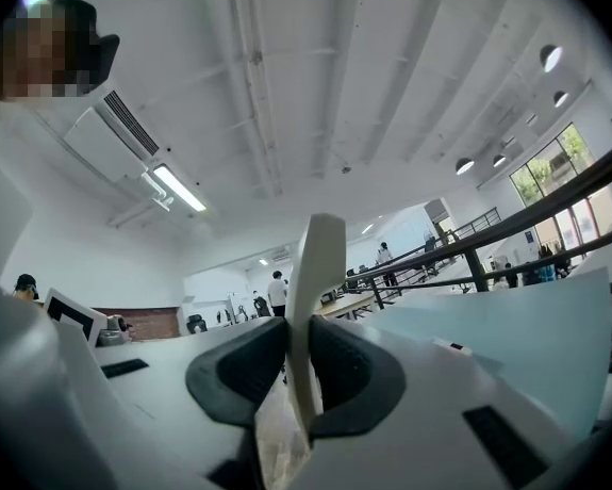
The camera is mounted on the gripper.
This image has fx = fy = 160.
Out of the surface at (x=205, y=238) and the surface at (x=284, y=135), the one further from the camera is the surface at (x=205, y=238).
In camera coordinates, the surface at (x=298, y=136) has a depth of 2.8m.
The range from the camera to the surface at (x=358, y=107) is 2.5m.
For the surface at (x=277, y=176) versus the surface at (x=309, y=114), the deeper object is the surface at (x=277, y=176).
The surface at (x=251, y=225) lies at roughly 3.9m from the camera.
